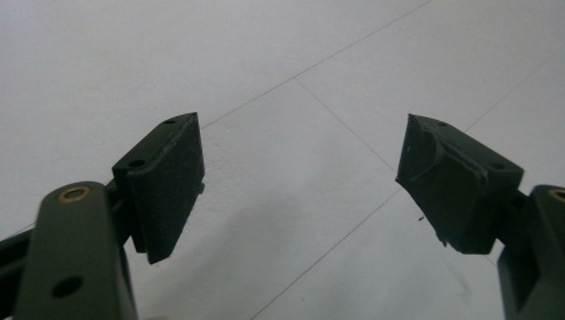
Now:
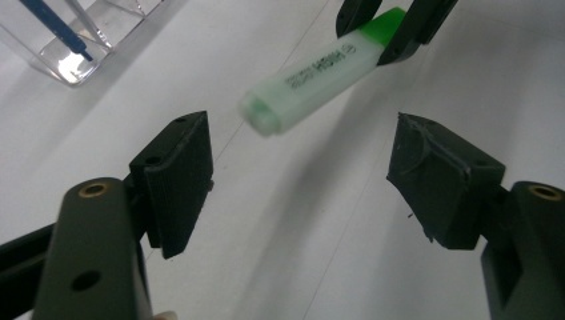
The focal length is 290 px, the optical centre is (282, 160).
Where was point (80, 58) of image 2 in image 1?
out of view
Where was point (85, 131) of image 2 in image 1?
out of view
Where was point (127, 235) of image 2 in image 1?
on the gripper
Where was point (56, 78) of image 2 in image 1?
out of view
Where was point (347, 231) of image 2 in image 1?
[504, 99]
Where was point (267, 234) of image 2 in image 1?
[429, 78]
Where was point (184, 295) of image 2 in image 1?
[349, 92]
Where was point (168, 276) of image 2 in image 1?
[338, 76]
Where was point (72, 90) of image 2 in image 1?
out of view
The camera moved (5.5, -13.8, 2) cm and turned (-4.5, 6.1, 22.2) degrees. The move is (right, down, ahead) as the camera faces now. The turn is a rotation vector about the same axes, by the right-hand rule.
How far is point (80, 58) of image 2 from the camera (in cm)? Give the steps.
Same point in image 1: out of view, so can't triangulate
Depth by eye ≈ 21.9 cm
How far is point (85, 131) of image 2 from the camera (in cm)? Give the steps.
Same point in image 1: out of view, so can't triangulate
Depth by eye ≈ 20.4 cm
